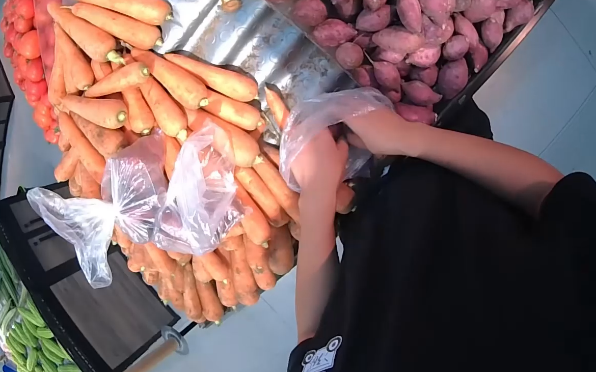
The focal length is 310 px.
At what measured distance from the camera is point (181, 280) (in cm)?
69.5

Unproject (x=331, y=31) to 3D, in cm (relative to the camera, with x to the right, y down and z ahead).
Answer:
(5.7, -24.5, 45.4)

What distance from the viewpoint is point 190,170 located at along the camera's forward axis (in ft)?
1.319

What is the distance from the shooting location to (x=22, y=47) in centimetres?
44.9

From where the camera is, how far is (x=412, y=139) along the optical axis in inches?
16.50

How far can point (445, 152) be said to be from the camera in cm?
39.3

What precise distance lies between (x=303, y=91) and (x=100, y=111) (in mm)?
361

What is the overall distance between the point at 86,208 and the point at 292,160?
0.352 metres

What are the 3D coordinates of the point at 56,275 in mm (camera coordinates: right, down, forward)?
(-1563, 569, 1528)

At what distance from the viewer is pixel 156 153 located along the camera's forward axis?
1.541 ft

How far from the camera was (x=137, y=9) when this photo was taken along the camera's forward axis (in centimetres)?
39.6

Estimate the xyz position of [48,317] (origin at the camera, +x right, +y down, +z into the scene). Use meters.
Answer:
(-1.503, 0.793, 1.324)

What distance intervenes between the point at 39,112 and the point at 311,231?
895 millimetres

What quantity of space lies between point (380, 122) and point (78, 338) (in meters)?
1.976

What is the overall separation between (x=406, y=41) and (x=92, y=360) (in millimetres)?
2099

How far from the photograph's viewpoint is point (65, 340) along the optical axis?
1313 mm

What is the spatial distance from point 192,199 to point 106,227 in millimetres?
187

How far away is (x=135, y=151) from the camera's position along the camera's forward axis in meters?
0.441
